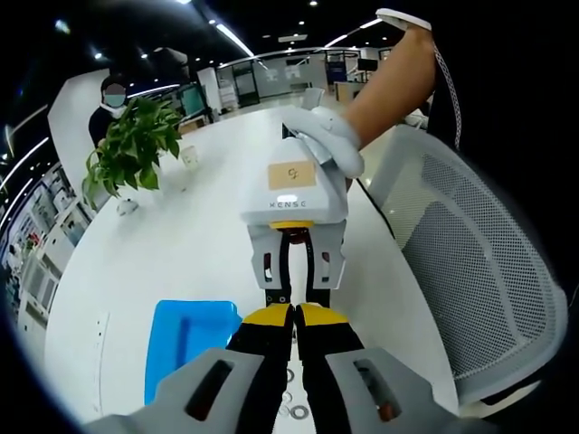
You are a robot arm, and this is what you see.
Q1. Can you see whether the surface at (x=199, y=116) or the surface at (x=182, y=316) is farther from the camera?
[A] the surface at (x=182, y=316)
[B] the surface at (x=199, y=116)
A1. B

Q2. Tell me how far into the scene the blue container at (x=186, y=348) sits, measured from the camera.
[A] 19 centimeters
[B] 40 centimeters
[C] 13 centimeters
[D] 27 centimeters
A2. A

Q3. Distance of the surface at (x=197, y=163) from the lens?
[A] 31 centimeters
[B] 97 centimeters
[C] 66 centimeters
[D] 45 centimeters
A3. C

